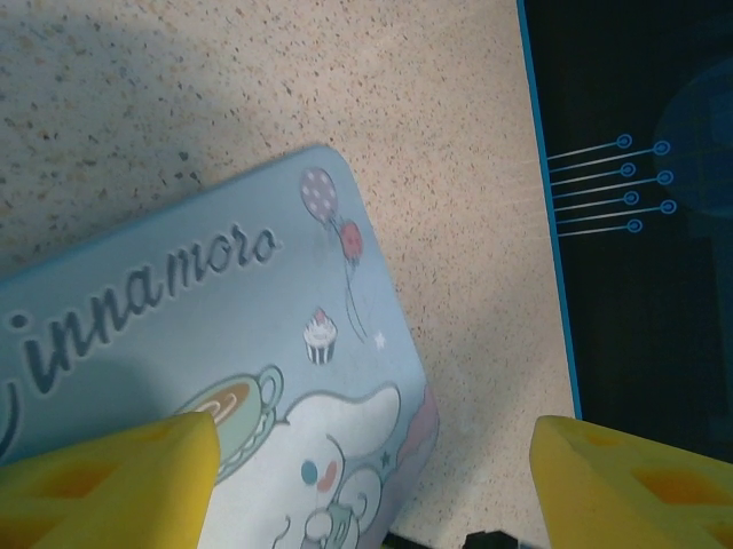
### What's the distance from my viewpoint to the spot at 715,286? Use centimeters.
54.3 cm from the camera.

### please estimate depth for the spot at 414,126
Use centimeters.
Roughly 33.6 cm from the viewpoint.

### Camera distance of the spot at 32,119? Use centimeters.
The camera is 14.6 cm from the spot at 32,119.

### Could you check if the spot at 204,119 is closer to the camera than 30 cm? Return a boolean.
true

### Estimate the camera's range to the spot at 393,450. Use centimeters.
The spot at 393,450 sits about 15.9 cm away.

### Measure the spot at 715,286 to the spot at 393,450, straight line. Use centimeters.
approx 57.1 cm

